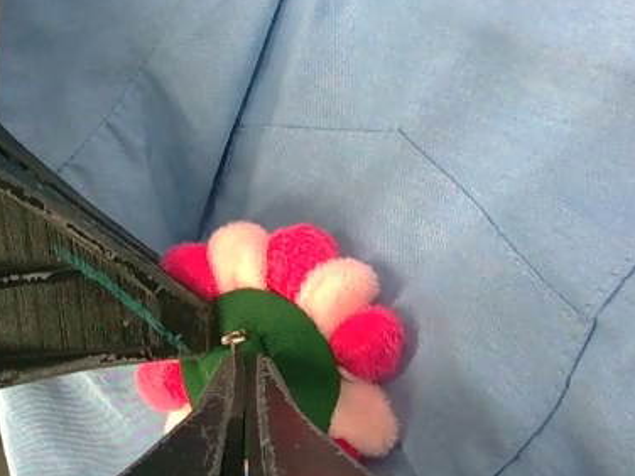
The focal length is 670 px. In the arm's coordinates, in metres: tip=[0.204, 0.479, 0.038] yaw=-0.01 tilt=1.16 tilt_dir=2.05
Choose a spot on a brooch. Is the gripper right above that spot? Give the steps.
Brooch: at (311, 277)
Spot straight below the gripper: (307, 364)
Gap right in the image ≈ 0.014 m
Gap up in the image ≈ 0.020 m
Image right, in the arm's axes = (cos(yaw), sin(yaw)) = (cos(-0.01), sin(-0.01)) = (1.000, -0.010)
Image up, in the arm's axes = (-sin(yaw), cos(yaw)) = (0.010, 1.000)
Move = gap right · image right + gap up · image up = 0.014 · (1.000, -0.010) + 0.020 · (0.010, 1.000) = (0.014, 0.020) m
Target = tip + move = (0.204, 0.479) + (0.014, 0.020) = (0.218, 0.499) m
Length of the move = √(0.014² + 0.020²) = 0.024 m
Lined up (within 0.02 m)? 0.024 ≥ 0.02, so no
